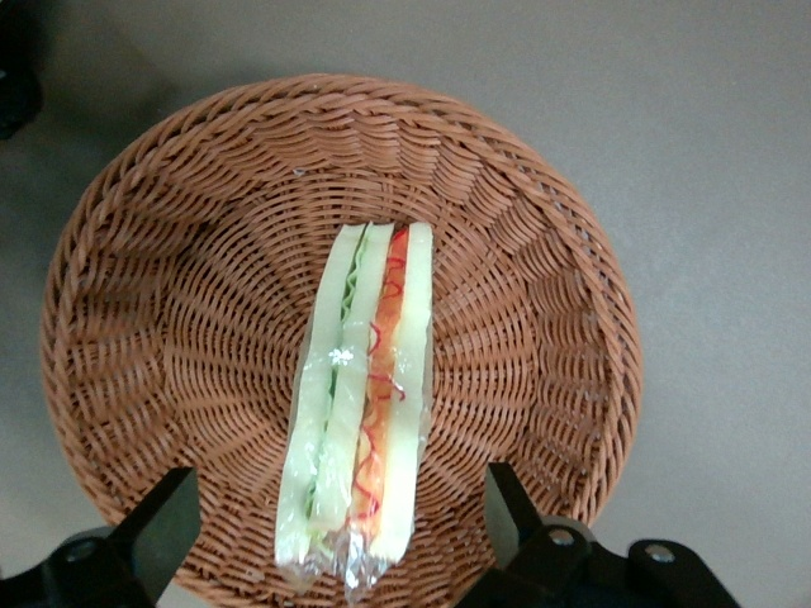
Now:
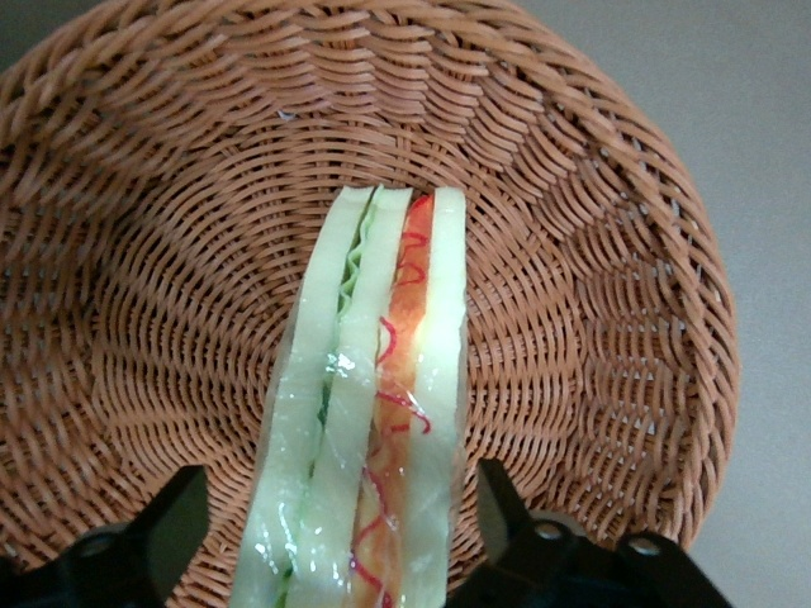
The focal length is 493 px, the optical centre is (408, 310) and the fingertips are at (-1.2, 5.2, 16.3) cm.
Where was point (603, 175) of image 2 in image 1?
[530, 211]
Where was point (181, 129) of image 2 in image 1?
[223, 188]
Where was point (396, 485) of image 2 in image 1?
[380, 433]
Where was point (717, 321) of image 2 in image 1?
[621, 314]
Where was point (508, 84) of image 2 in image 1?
[455, 150]
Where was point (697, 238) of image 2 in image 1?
[602, 255]
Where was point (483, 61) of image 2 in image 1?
[436, 136]
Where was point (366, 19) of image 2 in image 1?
[351, 112]
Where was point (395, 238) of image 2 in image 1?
[382, 263]
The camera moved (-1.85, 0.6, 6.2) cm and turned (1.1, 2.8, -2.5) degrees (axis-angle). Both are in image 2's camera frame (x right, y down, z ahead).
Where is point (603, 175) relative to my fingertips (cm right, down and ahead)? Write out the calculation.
In image 1: (530, 211)
Lens distortion: small
With the camera's turn undone = (530, 211) rotated by (-1.1, -2.8, 2.5) degrees = (508, 227)
Disparity in x = 508 - 603 = -95 px
Pixels from centre = 508 - 408 = 100 px
Depth = (focal length * move right - pixels from centre * move ahead) / disparity = (493 * (-1.85) - 100 * 6.2) / (-95) = (-912.05 - 620) / (-95) = -1532.05 / (-95) = 16.1 cm
Right of the camera = (x - centre x) * depth / focal length = (603 - 408) * 16.1 / 493 = 6.4 cm
Down from the camera = (y - centre y) * depth / focal length = (175 - 310) * 16.1 / 493 = -4.4 cm
From the fingertips = (right, down, depth) - fingertips = (6.4, -4.4, 16.1) - (-1.2, 5.2, 16.3) = (7.6, -9.6, -0.2) cm
Would closing now pinch that exact spot? no
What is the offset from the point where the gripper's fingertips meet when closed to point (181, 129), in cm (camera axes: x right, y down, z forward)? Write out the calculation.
In image 1: (223, 188)
Lens distortion: small
With the camera's turn undone = (223, 188) rotated by (-1.1, -2.8, 2.5) degrees = (201, 187)
Disparity in y = 187 - 129 = 58 px
Pixels from centre = 187 - 310 = -123 px
Depth = (focal length * move down - pixels from centre * move ahead) / disparity = (493 * 0.6 - (-123) * 6.2) / 58 = (295.8 - (-762.6)) / 58 = 1058.4 / 58 = 18.2 cm
Right of the camera = (x - centre x) * depth / focal length = (181 - 408) * 18.2 / 493 = -8.4 cm
Down from the camera = (y - centre y) * depth / focal length = (129 - 310) * 18.2 / 493 = -6.7 cm
From the fingertips = (right, down, depth) - fingertips = (-8.4, -6.7, 18.2) - (-1.2, 5.2, 16.3) = (-7.2, -11.9, 1.9) cm
Would closing now pinch that exact spot? no
